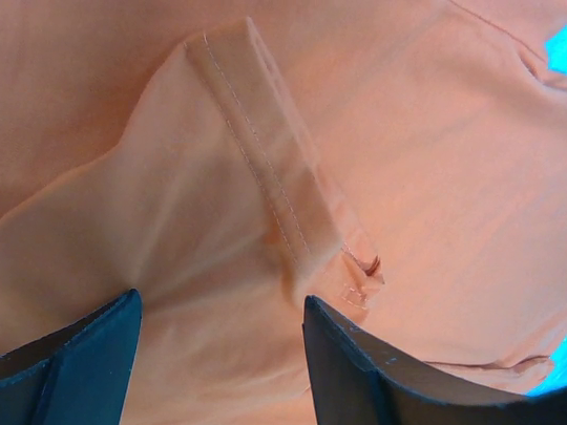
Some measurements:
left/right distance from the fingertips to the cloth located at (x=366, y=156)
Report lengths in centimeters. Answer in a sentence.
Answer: For the fingers to line up with the cloth located at (x=366, y=156), the hand should shift 6.3 centimeters to the right.
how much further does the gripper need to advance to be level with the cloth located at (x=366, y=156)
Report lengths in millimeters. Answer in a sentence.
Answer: In the pointing direction, the distance still to close between the jaws and the cloth located at (x=366, y=156) is 68 millimeters.
